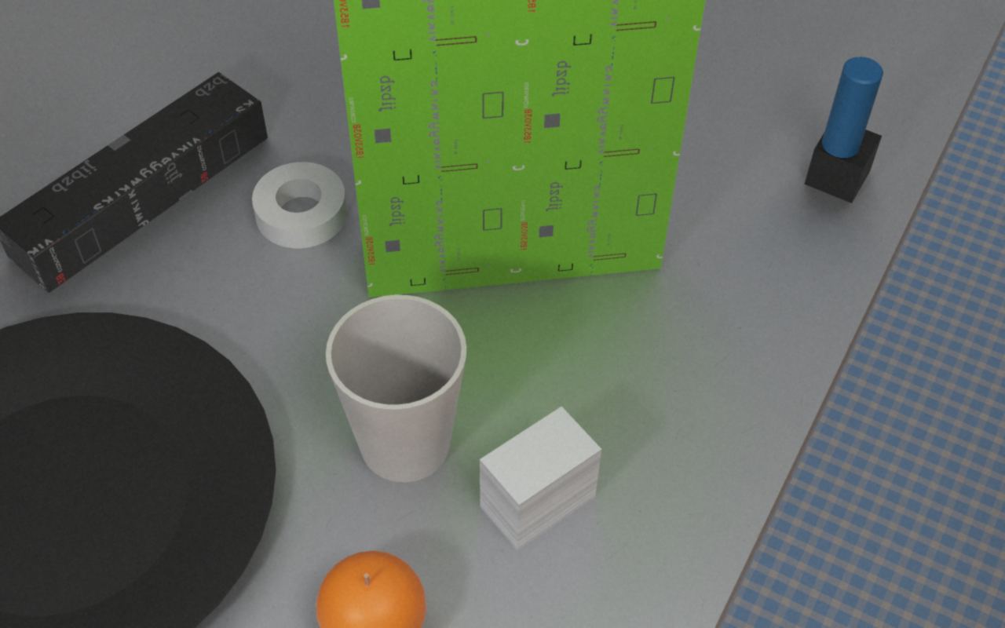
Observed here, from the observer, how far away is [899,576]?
4.789ft

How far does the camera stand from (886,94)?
3.330ft

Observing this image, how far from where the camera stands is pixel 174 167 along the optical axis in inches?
36.13

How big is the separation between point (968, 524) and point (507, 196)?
2.986 ft

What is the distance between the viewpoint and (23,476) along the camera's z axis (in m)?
0.801

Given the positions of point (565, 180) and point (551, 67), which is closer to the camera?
point (551, 67)

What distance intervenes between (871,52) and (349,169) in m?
0.425

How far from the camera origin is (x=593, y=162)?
0.813 meters

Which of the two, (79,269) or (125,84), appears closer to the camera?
(79,269)

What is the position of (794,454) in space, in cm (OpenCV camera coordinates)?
(18.2, 8.7, 82.0)

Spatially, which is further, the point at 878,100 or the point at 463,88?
the point at 878,100

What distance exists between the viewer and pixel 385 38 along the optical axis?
0.712 metres

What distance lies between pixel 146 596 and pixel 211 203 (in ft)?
1.007

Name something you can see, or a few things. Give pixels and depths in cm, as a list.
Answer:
- block (539, 477): 74.5 cm
- box (131, 181): 90.1 cm

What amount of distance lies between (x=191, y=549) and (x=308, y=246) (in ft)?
0.793

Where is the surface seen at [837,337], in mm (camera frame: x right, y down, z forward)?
(223, 16, 874)

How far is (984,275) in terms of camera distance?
1720 millimetres

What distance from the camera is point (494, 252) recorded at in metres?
0.870
